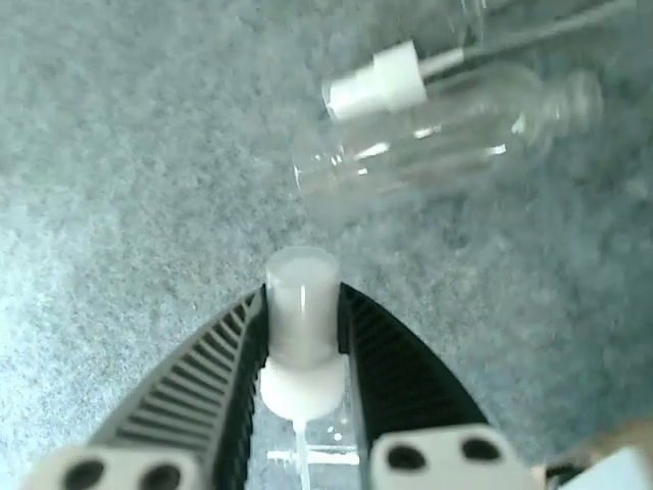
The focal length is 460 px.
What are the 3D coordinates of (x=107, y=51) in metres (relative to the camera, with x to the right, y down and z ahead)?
(-0.113, -0.102, 0.239)

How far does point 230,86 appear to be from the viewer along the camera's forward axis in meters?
0.221

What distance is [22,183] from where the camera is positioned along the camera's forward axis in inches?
10.81

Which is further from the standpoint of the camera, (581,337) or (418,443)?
(581,337)

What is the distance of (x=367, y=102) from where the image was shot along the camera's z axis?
0.648 feet

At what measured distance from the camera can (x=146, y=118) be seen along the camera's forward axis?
0.239m

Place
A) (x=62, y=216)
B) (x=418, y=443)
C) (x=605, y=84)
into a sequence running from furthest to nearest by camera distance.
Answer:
(x=62, y=216)
(x=605, y=84)
(x=418, y=443)

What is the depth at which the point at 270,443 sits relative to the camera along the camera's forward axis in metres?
0.246

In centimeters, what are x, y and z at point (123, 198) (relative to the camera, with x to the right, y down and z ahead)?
(-11.0, -2.7, 25.3)

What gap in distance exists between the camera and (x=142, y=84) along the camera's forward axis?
23.6 centimetres

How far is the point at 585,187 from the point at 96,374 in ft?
0.916

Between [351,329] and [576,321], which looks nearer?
[351,329]

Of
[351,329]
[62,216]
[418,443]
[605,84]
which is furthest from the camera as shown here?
[62,216]

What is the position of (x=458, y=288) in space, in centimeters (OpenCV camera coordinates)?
(6.0, 1.8, 20.6)

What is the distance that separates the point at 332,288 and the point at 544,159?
0.386 ft

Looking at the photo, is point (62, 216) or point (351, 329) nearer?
point (351, 329)

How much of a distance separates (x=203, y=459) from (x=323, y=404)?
6.0cm

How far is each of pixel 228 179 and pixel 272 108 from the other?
0.042m

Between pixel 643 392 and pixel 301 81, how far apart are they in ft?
0.646

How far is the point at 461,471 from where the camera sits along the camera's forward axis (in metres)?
0.070

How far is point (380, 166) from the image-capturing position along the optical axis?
8.13 inches

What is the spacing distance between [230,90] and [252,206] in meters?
0.056

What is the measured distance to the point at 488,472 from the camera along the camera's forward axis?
0.070 metres
